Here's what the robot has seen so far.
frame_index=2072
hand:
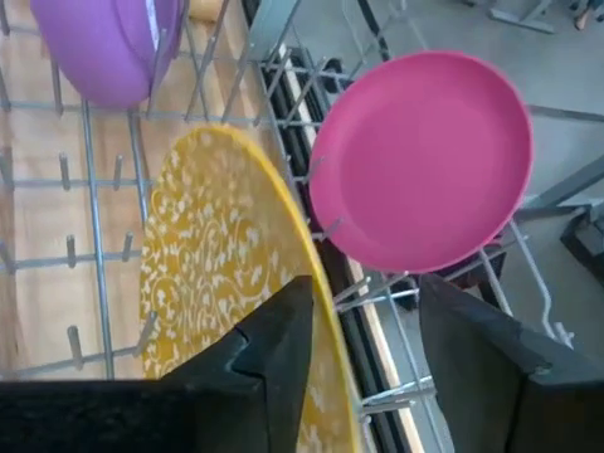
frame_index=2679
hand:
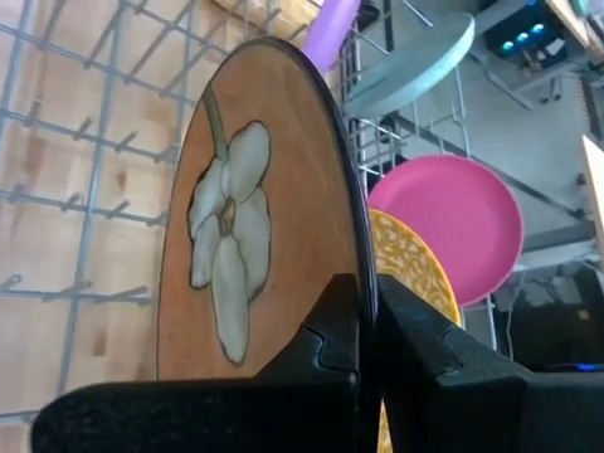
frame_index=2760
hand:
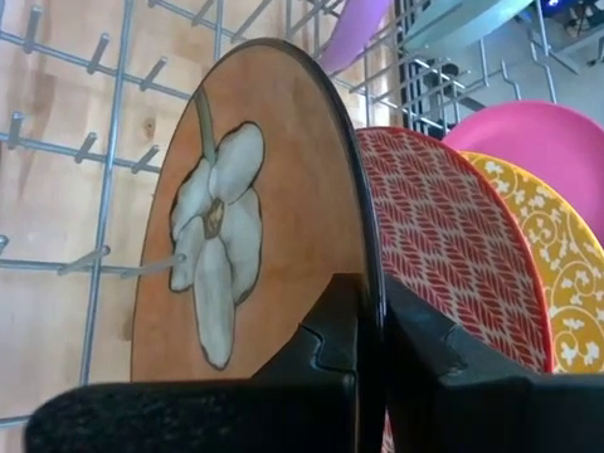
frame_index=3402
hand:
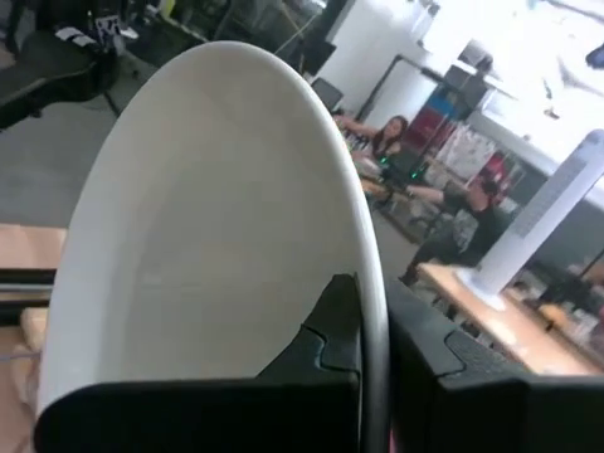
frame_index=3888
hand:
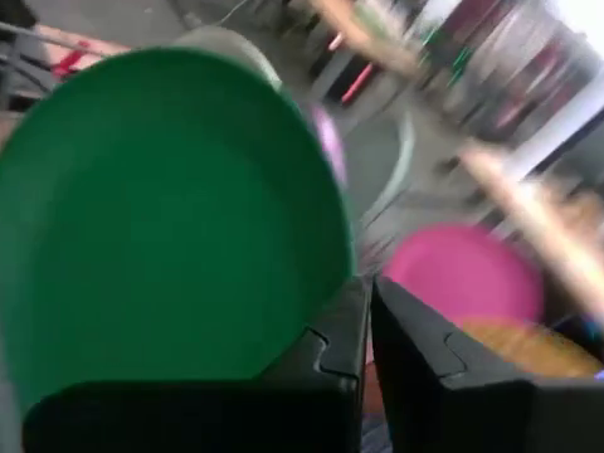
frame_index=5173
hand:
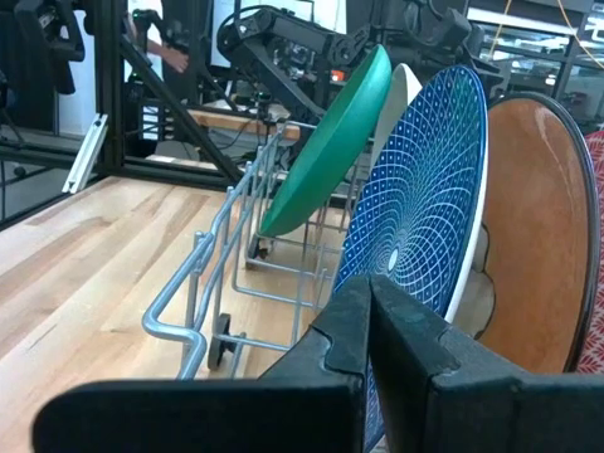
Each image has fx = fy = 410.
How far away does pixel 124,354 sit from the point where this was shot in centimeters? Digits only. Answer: 34.0
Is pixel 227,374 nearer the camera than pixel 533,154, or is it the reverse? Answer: pixel 533,154
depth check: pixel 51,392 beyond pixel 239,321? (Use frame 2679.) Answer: Yes.
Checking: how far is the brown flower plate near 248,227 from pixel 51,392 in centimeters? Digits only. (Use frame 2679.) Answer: 25.7
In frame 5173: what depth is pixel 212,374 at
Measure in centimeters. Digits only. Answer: 32.6
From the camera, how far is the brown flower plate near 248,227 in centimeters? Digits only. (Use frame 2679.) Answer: 16.5
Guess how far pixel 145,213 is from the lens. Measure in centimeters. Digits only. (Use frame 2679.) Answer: 39.5
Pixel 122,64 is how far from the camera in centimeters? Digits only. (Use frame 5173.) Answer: 70.2
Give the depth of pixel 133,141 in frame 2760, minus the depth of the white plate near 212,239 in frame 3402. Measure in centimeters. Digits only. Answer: 14.2
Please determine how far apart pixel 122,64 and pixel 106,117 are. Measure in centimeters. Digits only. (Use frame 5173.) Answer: 9.2
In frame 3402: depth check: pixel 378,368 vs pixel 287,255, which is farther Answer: pixel 287,255
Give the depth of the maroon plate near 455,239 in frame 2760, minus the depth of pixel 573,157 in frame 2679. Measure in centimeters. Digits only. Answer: -346.7
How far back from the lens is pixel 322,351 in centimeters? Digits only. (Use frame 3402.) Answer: 6.6
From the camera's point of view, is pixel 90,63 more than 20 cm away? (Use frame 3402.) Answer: Yes.
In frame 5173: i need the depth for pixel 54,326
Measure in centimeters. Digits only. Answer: 36.3
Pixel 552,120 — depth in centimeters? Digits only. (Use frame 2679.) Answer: 354.5
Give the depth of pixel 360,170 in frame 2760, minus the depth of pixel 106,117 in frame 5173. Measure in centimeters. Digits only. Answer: -61.9
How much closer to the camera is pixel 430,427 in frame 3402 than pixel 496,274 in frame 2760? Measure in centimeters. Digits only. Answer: 9.0
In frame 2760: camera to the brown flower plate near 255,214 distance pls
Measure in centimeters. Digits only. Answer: 15.8
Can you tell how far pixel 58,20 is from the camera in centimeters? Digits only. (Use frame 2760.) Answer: 30.0
